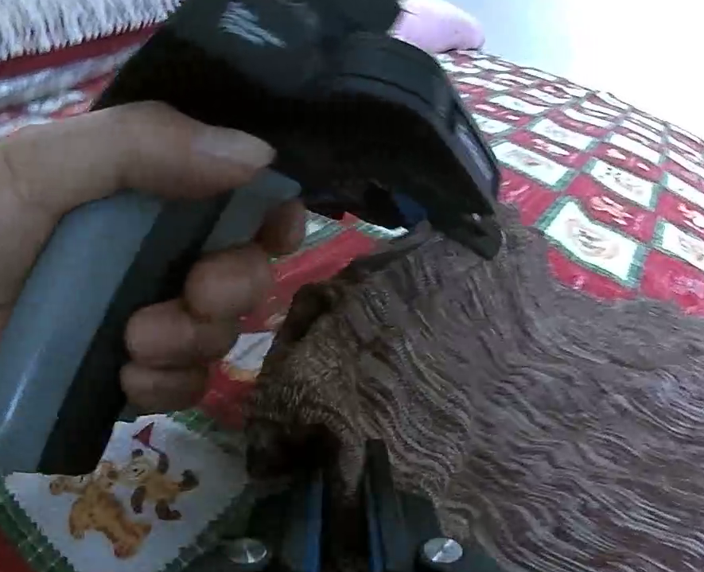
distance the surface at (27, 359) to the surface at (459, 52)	124.9 cm
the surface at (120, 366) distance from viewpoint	11.5 cm
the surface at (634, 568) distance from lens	12.8 cm
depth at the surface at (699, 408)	19.5 cm
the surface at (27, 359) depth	9.4 cm
